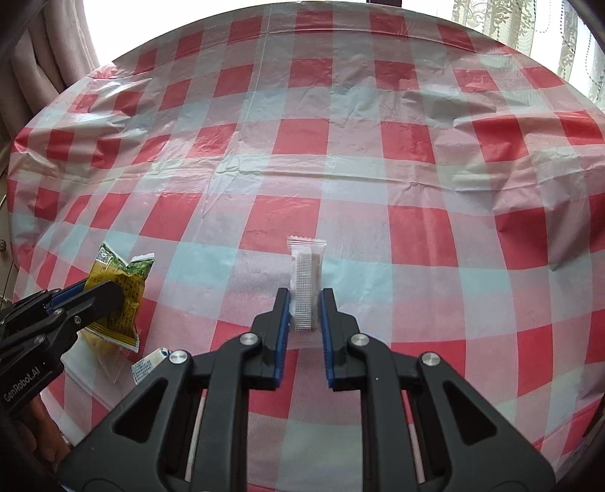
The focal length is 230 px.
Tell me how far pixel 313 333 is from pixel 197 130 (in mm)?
279

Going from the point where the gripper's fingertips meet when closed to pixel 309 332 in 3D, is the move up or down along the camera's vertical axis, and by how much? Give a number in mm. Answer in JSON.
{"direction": "down", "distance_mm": 23}

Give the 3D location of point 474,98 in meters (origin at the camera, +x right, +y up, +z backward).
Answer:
(0.201, 0.163, -0.187)

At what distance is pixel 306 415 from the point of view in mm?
105

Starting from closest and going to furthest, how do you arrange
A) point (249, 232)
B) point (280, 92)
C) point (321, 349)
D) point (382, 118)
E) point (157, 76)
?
point (321, 349)
point (249, 232)
point (382, 118)
point (280, 92)
point (157, 76)

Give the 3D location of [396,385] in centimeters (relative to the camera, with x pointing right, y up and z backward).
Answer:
(2.6, -4.4, -5.4)

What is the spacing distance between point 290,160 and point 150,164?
0.191 m

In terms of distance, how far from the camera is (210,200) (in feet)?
0.653

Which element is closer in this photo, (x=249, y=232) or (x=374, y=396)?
(x=374, y=396)

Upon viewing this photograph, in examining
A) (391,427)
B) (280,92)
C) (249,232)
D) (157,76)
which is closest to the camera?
(391,427)

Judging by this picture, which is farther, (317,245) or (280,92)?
(280,92)

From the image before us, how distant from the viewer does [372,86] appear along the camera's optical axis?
0.773 feet

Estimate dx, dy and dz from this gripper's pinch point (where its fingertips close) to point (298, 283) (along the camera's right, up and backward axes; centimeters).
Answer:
(-0.5, 1.0, 0.4)

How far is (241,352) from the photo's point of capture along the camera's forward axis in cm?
7.0

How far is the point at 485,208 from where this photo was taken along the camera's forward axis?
0.172 meters

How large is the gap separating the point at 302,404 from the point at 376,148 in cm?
22.3

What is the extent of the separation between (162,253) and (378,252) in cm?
17.4

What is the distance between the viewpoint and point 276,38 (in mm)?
252

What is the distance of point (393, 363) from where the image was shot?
0.212 feet

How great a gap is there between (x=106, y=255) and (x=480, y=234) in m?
0.293

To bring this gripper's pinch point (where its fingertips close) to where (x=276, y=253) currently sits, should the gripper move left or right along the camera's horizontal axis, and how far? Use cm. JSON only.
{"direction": "left", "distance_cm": 2.2}

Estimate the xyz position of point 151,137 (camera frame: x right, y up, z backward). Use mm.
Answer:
(-239, 151, -278)

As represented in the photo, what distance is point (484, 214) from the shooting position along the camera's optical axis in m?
0.170

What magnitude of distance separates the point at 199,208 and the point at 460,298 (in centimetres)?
22.5

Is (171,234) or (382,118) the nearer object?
(171,234)

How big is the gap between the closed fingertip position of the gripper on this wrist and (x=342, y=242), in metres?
0.055

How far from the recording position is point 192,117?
27.2 cm
